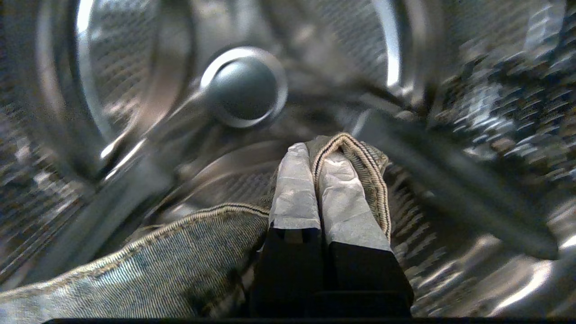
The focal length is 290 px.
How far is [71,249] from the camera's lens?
14.55 inches

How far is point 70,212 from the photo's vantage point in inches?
15.74

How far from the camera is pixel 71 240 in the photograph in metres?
0.38
